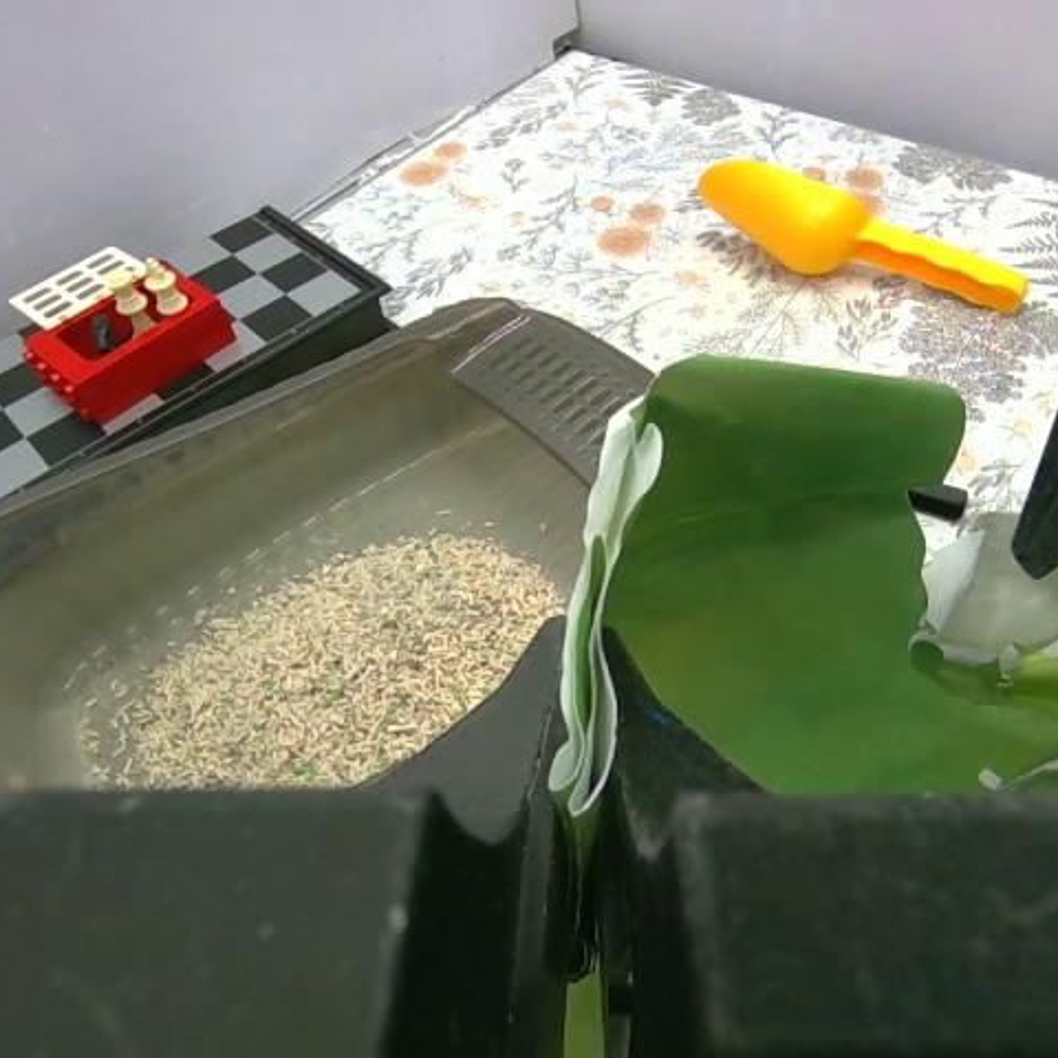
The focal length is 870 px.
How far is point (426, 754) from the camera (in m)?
0.090
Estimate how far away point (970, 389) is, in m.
0.530
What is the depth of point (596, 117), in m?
0.769
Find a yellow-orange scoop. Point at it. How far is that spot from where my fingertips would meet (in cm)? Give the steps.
Where the fingertips would meet: pixel (583, 641), depth ≈ 14.9 cm
Yellow-orange scoop: pixel (812, 225), depth ≈ 56.8 cm
Ahead = object depth - fingertip depth = 56.8 - 14.9 = 41.9 cm
Right of the fingertips ≈ 14.7 cm
Down from the fingertips ≈ -22.3 cm
Straight-line distance = sqrt(ahead^2 + right^2 + down^2) = sqrt(41.9^2 + 14.7^2 + (-22.3)^2) = 49.7 cm
